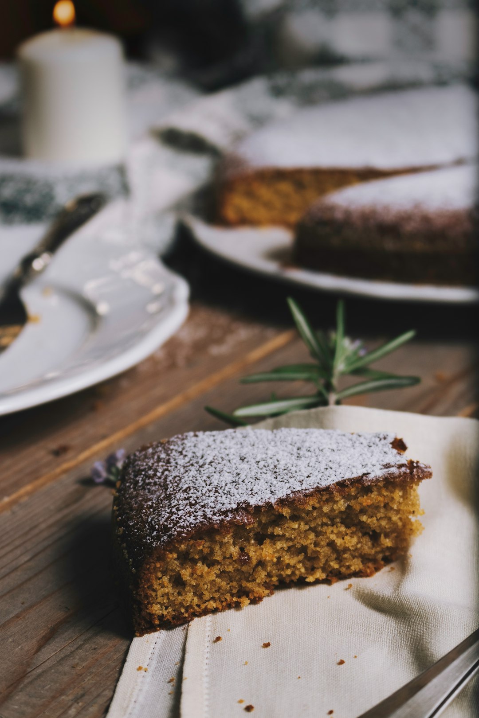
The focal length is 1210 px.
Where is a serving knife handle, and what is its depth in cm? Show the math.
Pixel: (56, 237)
Edge pixels: (9, 289), (97, 192)
Apparent span = sqrt((97 - 9)**2 + (289 - 192)**2) = 131 px
True span ~ 6.4 cm
Distance = focal length * true span / apparent span = 1210 * 6.4 / 131 = 59.1 cm
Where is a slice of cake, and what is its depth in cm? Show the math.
Pixel: (257, 517)
Edge pixels: (115, 547), (429, 476)
Apparent span = sqrt((429 - 115)**2 + (547 - 476)**2) = 322 px
True span ~ 10.8 cm
Distance = focal length * true span / apparent span = 1210 * 10.8 / 322 = 40.6 cm
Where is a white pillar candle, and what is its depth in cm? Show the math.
Pixel: (73, 96)
Edge pixels: (66, 27), (80, 162)
Apparent span = sqrt((80 - 66)**2 + (162 - 27)**2) = 136 px
True span ~ 7.6 cm
Distance = focal length * true span / apparent span = 1210 * 7.6 / 136 = 67.6 cm
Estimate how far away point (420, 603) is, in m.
0.39
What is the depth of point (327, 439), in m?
0.42
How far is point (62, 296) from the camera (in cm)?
57.0
